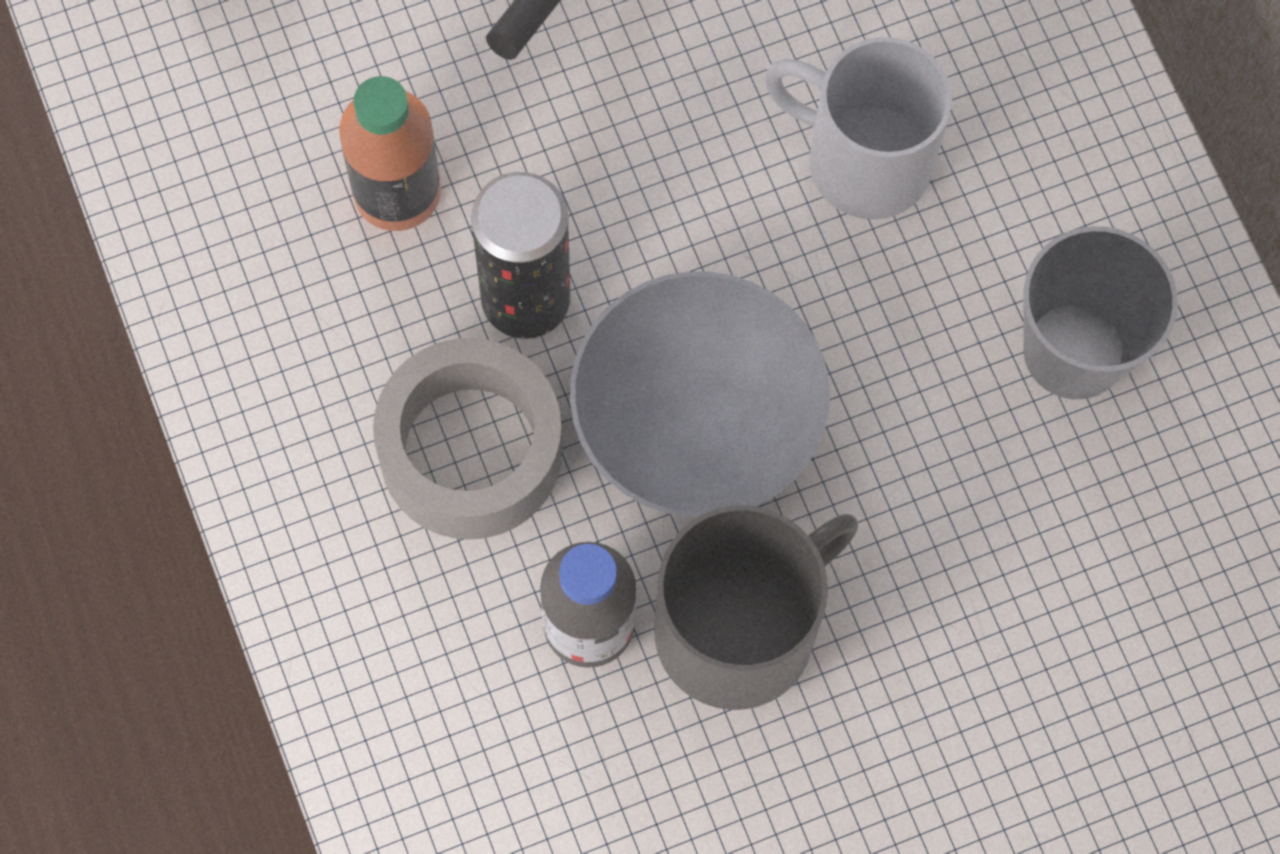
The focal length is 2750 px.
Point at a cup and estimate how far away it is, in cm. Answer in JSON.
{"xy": [1094, 310], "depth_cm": 162.4}
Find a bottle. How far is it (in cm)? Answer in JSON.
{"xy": [588, 604], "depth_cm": 146.3}
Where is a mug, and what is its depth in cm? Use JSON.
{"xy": [743, 603], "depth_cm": 156.7}
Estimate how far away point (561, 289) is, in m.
1.57
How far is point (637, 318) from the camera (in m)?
1.59
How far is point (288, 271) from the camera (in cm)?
162.9
